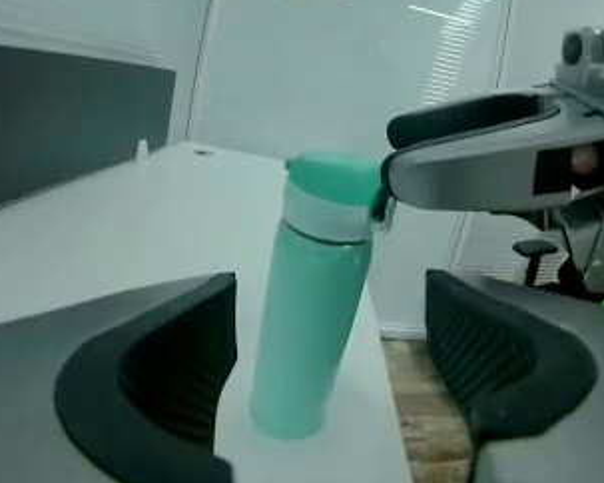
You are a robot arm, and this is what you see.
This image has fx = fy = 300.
Operator: What is the distance between the spot at pixel (x=497, y=116) and the spot at pixel (x=302, y=56), measured point to point?
A: 47.6 centimeters B: 98.6 centimeters
Robot: B
Operator: Is the spot at pixel (x=421, y=362) farther from the camera than the spot at pixel (x=302, y=56)?
A: Yes B: No
Robot: A
Operator: From the camera, how far is the spot at pixel (x=349, y=312)?
A: 19.6 centimeters B: 11.9 centimeters C: 32.5 centimeters
Robot: A
